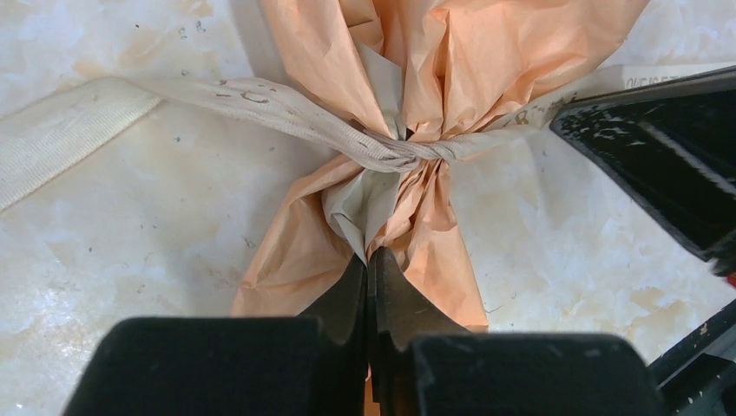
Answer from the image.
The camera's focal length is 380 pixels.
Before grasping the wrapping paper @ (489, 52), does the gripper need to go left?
nope
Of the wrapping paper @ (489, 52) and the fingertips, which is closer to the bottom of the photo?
the fingertips
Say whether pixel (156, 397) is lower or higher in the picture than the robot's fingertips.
lower
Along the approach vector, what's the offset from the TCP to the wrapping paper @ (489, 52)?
approx. 1.8 in
